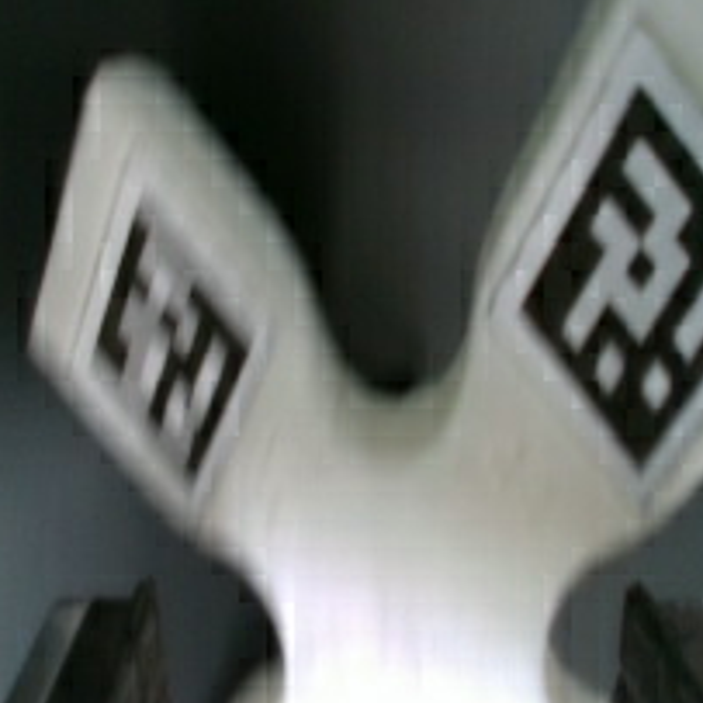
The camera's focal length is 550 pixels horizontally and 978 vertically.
Give me the depth of the surface at <438, 330>. Don't use digits. -> One hundred twenty-three millimetres.
Guess how far the surface at <330, 496> is from the lens. Don't use digits. -> Ninety-eight millimetres.
At what distance from the camera does the surface at <327, 105> appear? Don't use digits. -> One hundred eight millimetres.
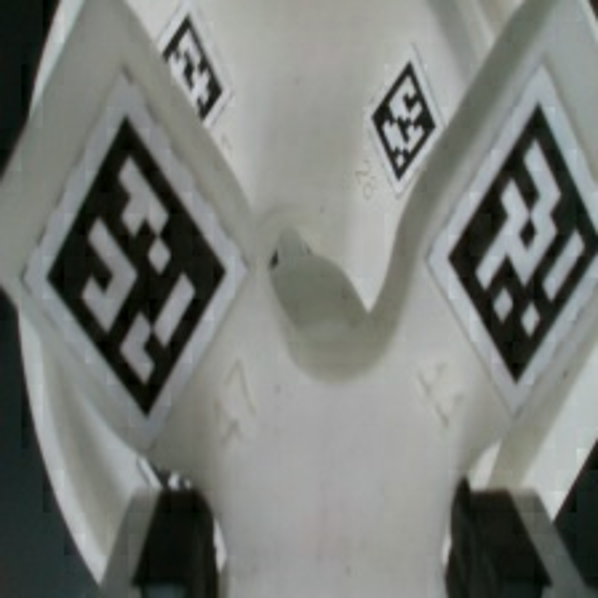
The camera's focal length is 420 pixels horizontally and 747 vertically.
Give me the depth of the surface at <297, 105>. Don't use digits. -> One hundred seventy-two millimetres.
Guess how far the surface at <76, 439> is from the lens. Don't use digits. -> One hundred seventy-one millimetres.
At what distance from the camera does the surface at <393, 201> appear? Don't use digits. -> One hundred eighty-three millimetres.
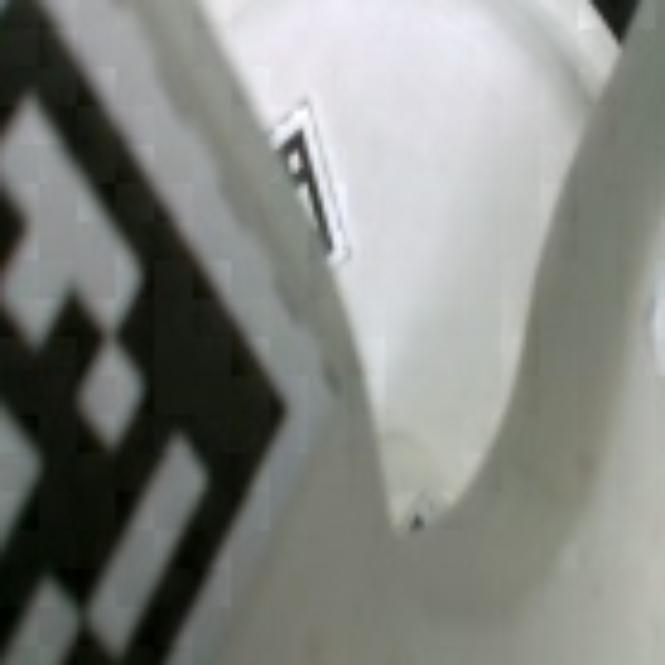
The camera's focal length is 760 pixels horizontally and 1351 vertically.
Give me the depth of the surface at <465, 40>. Don't use digits. -> Two hundred one millimetres.
Guess how far the surface at <421, 257> is from the lens. Don't use digits. -> Two hundred eight millimetres.
At what distance from the camera does the surface at <440, 392> appear? Don't use digits. -> Two hundred fourteen millimetres.
